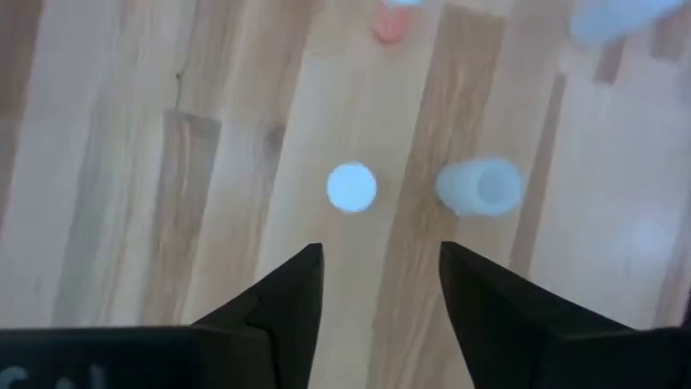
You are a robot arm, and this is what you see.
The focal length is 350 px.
the light-blue-capped vial_width - 2.6 centimeters
depth at the light-blue-capped vial - 18.5 centimeters
